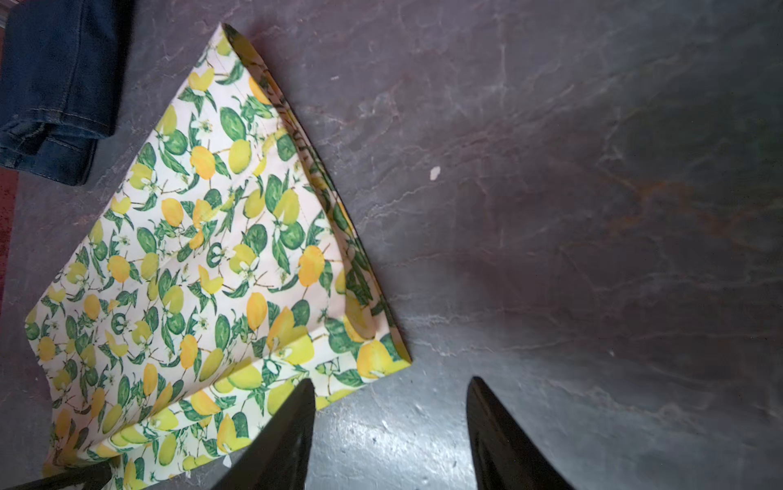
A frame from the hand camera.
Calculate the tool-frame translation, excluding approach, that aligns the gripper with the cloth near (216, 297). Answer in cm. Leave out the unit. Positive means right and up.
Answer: [-12.4, -4.1]
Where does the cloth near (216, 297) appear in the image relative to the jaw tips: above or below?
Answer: above
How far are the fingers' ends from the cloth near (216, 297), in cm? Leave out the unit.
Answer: 16.8
